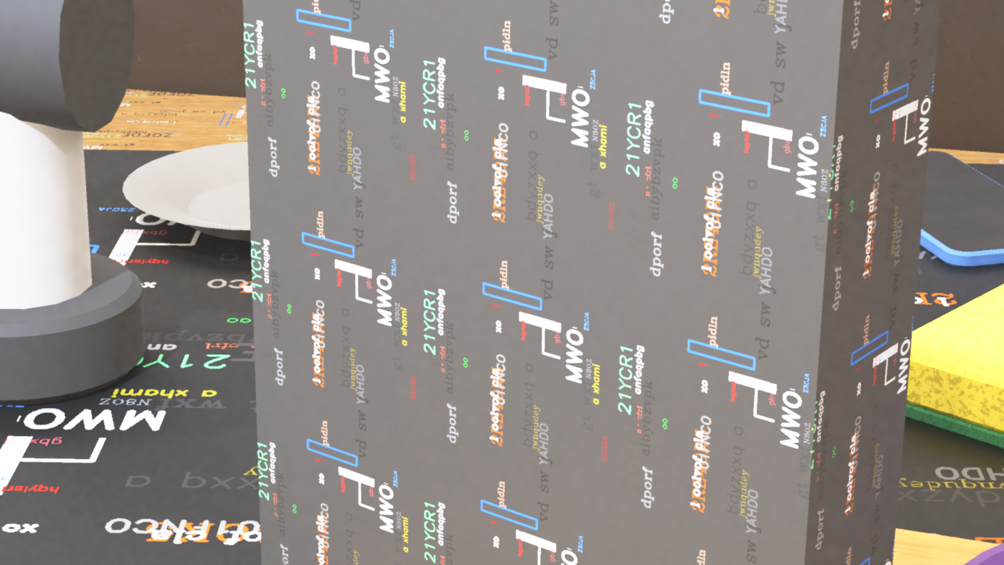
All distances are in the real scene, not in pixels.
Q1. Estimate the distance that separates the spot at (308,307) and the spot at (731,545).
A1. 15 cm

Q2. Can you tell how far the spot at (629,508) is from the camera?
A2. 57 cm

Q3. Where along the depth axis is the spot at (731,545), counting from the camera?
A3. 55 cm

